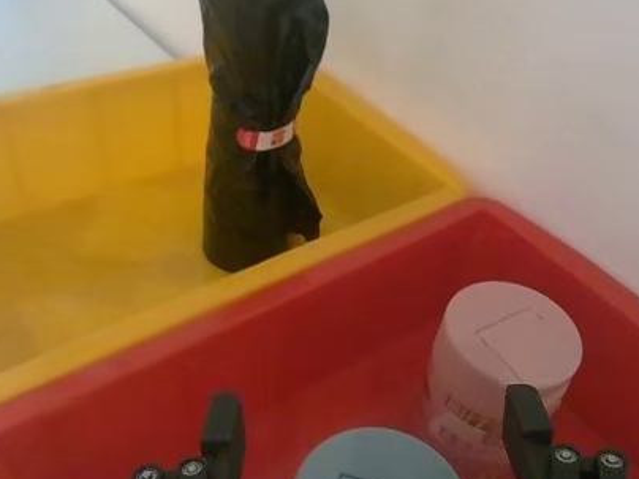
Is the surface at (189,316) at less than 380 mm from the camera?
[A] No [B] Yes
[B]
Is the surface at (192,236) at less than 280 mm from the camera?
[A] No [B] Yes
[A]
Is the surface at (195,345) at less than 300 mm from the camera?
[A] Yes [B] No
[A]
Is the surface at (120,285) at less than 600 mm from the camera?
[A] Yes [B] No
[A]
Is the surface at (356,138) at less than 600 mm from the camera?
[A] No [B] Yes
[B]
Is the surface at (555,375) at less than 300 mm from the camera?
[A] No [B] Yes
[B]
